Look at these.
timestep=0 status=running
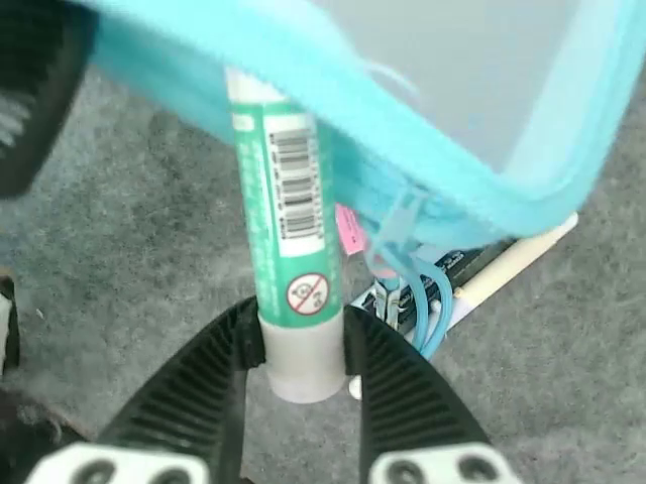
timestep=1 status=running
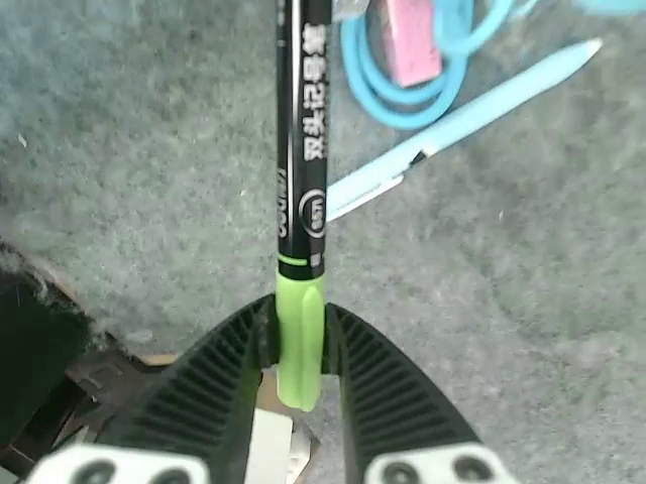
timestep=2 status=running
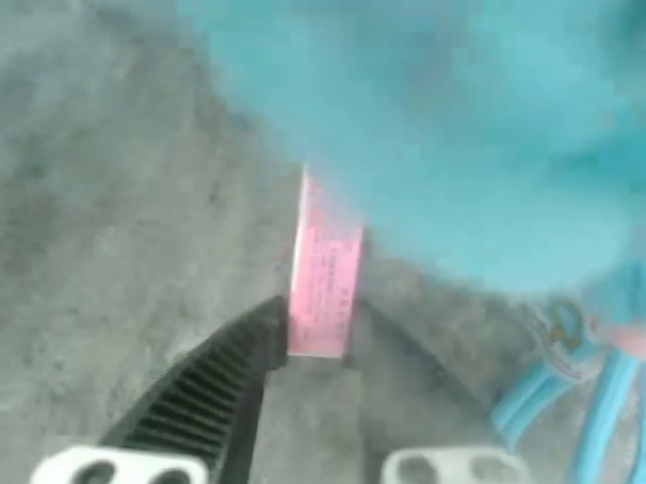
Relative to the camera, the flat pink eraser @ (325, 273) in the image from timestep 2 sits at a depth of 11.6 cm.
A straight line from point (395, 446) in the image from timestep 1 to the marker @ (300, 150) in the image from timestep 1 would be 6.3 cm long.
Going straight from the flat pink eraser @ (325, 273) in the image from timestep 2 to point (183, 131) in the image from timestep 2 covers 5.0 cm.
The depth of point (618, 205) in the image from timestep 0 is 21.8 cm.
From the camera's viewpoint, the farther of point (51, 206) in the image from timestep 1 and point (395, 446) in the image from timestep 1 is point (51, 206) in the image from timestep 1.
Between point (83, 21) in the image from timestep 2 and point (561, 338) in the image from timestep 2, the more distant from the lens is point (561, 338) in the image from timestep 2.
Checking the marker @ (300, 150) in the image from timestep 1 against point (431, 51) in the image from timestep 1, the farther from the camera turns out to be point (431, 51) in the image from timestep 1.
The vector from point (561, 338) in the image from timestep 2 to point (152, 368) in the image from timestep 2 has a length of 11.8 cm.
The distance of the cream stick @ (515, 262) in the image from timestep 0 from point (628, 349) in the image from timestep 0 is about 9.1 cm.
